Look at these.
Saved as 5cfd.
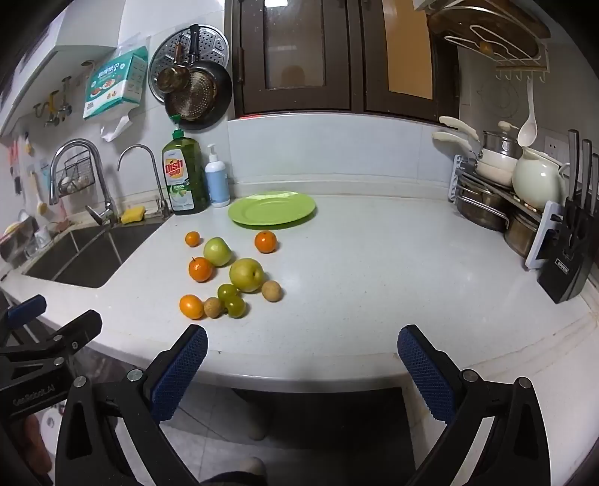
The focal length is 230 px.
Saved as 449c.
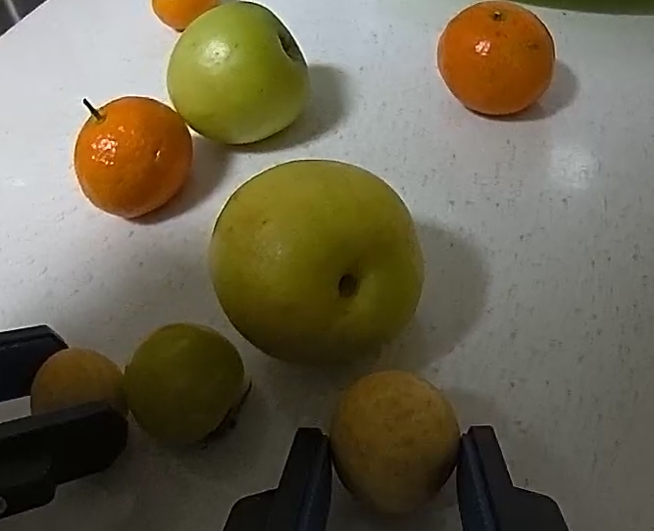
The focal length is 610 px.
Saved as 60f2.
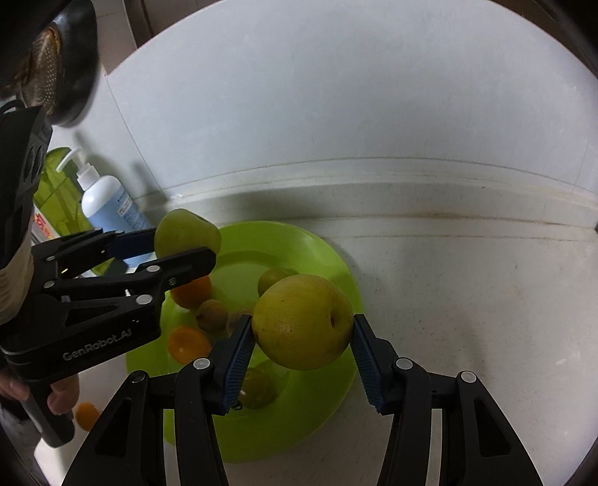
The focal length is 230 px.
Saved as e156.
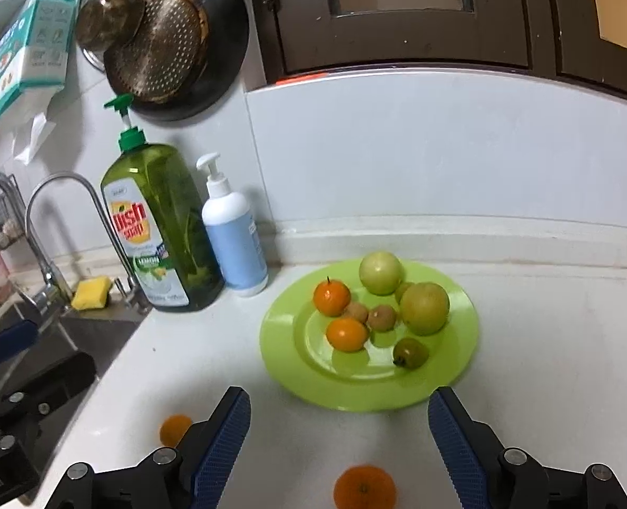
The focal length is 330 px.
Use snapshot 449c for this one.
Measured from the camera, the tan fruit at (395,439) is 0.110 m away.
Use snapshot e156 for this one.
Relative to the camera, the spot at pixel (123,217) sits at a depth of 0.348 m.
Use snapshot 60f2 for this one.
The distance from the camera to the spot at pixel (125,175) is 0.246 m.
